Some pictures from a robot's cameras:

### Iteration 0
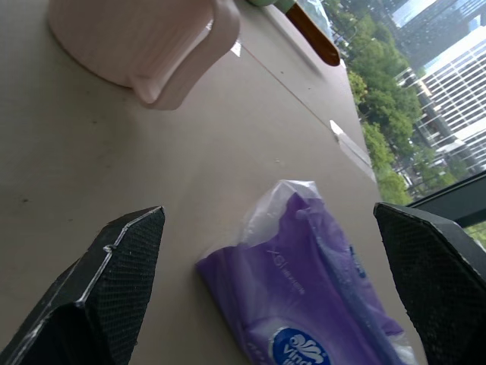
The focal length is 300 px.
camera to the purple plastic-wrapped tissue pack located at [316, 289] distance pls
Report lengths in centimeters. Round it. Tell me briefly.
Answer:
Looks like 15 cm.
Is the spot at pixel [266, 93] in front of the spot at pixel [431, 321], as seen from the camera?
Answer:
no
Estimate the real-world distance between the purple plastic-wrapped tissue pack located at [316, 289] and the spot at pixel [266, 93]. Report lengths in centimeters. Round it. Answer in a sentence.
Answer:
It comes to 24 cm.
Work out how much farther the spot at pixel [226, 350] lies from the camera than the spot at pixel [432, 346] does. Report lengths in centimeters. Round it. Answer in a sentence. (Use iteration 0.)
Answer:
The spot at pixel [226, 350] sits 7 cm further back.

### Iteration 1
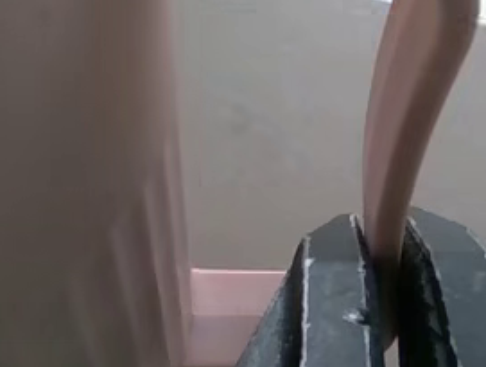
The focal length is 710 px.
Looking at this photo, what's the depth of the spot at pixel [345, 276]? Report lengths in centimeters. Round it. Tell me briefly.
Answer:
8 cm or so.
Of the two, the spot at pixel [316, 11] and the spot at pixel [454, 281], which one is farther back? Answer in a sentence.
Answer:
It's the spot at pixel [316, 11].
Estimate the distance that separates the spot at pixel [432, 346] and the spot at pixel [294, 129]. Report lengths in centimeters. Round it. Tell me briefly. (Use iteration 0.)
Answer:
Close to 29 cm.
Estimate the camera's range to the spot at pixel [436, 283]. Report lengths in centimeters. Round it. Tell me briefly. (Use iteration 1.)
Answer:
7 cm.
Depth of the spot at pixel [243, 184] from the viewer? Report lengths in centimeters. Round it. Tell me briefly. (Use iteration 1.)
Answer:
Approximately 18 cm.
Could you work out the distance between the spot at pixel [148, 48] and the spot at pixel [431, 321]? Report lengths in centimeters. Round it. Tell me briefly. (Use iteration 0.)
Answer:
17 cm or so.
